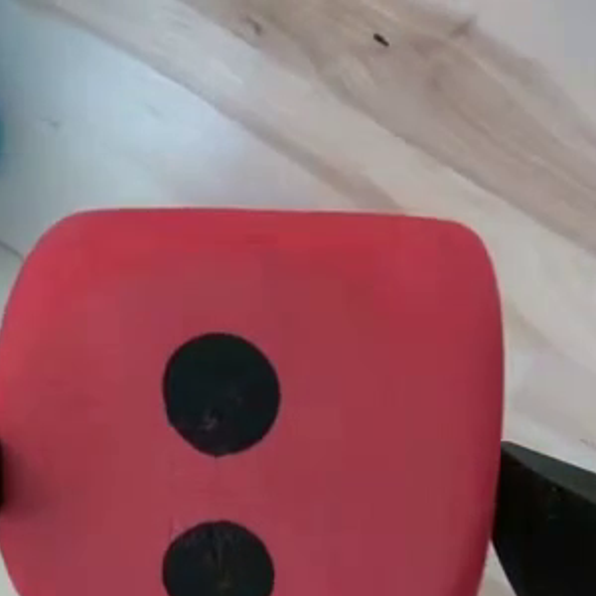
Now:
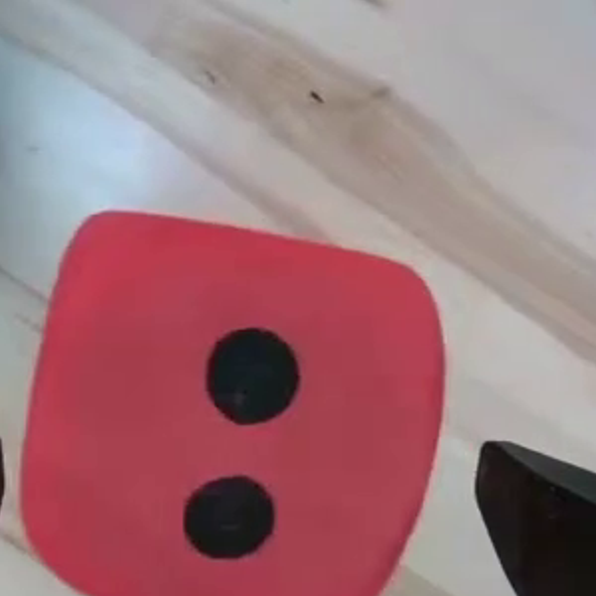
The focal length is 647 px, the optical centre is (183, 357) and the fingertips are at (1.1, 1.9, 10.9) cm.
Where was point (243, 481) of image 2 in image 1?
[227, 527]
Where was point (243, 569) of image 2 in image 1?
out of view
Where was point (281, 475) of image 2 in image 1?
[273, 518]
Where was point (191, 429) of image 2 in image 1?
[159, 466]
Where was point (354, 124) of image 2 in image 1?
[427, 69]
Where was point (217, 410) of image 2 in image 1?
[184, 440]
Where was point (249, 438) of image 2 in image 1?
[228, 472]
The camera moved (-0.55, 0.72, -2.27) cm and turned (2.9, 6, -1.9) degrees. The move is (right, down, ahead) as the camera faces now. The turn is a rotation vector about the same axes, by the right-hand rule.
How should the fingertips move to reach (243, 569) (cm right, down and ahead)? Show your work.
In image 1: out of view, so can't triangulate
Depth by eye ≈ 12.6 cm
Right of the camera = (x - centre x) * depth / focal length = (243 - 183) * 12.6 / 647 = 1.2 cm
Down from the camera = (y - centre y) * depth / focal length = (569 - 357) * 12.6 / 647 = 4.1 cm
Offset = (right, down, depth) - fingertips = (1.2, 4.1, 12.6) - (1.1, 1.9, 10.9) = (0.1, 2.2, 1.7) cm
Between the fingers? no
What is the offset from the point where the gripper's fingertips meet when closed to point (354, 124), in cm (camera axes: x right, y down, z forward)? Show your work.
In image 1: (427, 69)
Lens distortion: small
With the camera's turn undone = (427, 69) rotated by (-2.9, -6, 1.9) degrees = (357, 123)
Disparity in x = 357 - 354 = 3 px, too small to triangulate
Depth by eye ≈ 19.5 cm
Right of the camera = (x - centre x) * depth / focal length = (354 - 183) * 19.5 / 647 = 5.2 cm
Down from the camera = (y - centre y) * depth / focal length = (124 - 357) * 19.5 / 647 = -7.0 cm
Offset = (right, down, depth) - fingertips = (5.2, -7.0, 19.5) - (1.1, 1.9, 10.9) = (4.1, -8.9, 8.6) cm
Between the fingers? no
